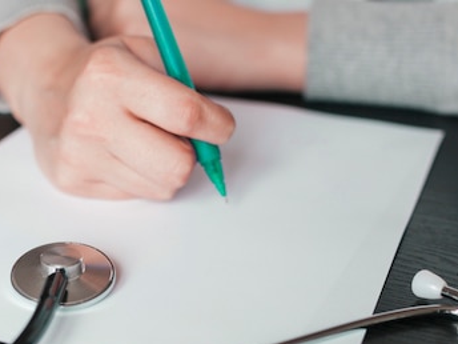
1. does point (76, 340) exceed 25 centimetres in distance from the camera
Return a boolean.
true
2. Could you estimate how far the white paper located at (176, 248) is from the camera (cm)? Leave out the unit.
61.0
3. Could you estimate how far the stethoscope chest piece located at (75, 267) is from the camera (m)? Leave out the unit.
0.570
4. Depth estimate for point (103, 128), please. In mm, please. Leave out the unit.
638
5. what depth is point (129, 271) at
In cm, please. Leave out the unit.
59.2
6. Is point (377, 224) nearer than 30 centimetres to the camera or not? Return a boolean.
false
